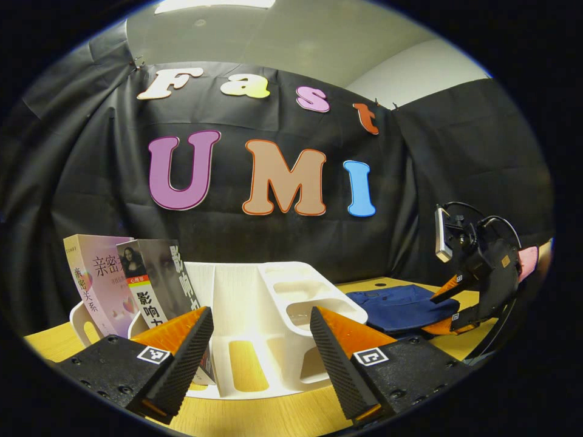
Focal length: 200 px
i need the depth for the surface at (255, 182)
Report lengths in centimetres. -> 65
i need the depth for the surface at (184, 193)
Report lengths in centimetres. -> 56
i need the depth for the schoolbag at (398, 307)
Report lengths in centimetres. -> 41
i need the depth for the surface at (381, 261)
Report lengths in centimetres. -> 89
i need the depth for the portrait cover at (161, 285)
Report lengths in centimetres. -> 15
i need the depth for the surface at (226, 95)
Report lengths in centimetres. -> 61
